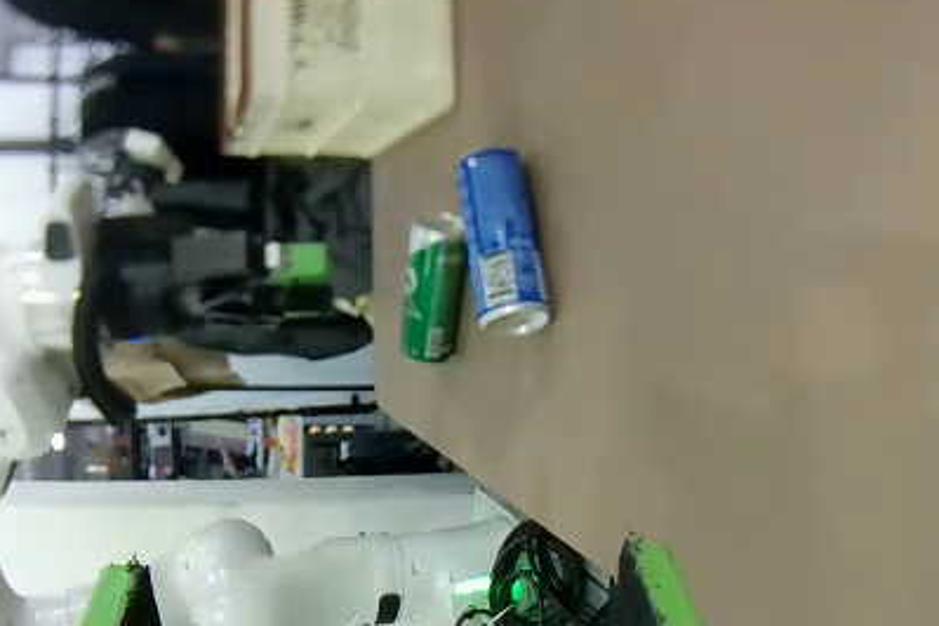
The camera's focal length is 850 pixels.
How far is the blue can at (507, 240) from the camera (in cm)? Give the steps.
Physical size: about 5.0 cm
Edges: (469, 248), (538, 235)
Apparent size = sqrt((538 - 469)^2 + (248 - 235)^2) = 70 px
Depth = focal length * physical size / apparent size = 850 * 5.0 / 70 = 60.7 cm
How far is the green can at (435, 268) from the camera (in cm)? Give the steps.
Physical size: about 14.0 cm
Edges: (431, 361), (438, 216)
Apparent size = sqrt((438 - 431)^2 + (361 - 216)^2) = 145 px
Depth = focal length * physical size / apparent size = 850 * 14.0 / 145 = 82.1 cm
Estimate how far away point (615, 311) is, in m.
0.500
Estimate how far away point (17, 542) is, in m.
1.846
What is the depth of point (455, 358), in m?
0.820
